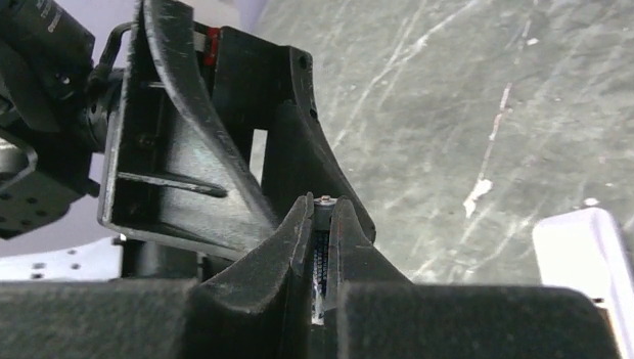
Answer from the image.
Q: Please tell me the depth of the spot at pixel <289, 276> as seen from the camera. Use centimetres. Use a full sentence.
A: The distance between the camera and the spot at pixel <289, 276> comes out to 8.4 cm.
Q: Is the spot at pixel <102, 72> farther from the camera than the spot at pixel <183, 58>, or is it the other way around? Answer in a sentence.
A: Measured from the camera, the farther of the spot at pixel <102, 72> and the spot at pixel <183, 58> is the spot at pixel <102, 72>.
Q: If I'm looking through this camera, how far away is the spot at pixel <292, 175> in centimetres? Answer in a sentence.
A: The z-distance from the camera to the spot at pixel <292, 175> is 23.7 cm.
